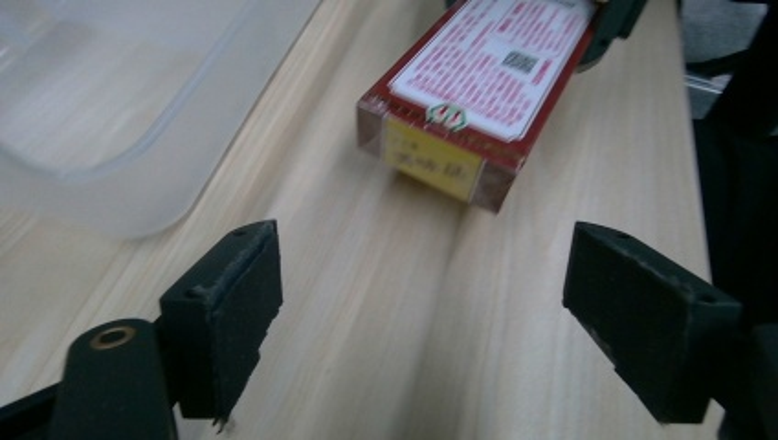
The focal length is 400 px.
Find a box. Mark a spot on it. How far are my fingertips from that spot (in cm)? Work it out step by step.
Where the fingertips would meet: pixel (423, 246), depth ≈ 11.4 cm
Box: pixel (452, 114), depth ≈ 13.4 cm
Forward = object depth - fingertip depth = 13.4 - 11.4 = 2.0 cm
Right of the fingertips ≈ 1.2 cm
Down from the fingertips ≈ -4.3 cm
Distance = √(forward² + right² + down²) = √(2.0² + 1.2² + (-4.3)²) = 4.9 cm
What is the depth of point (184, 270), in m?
0.150
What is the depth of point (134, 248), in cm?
15.2
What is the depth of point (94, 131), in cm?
17.8
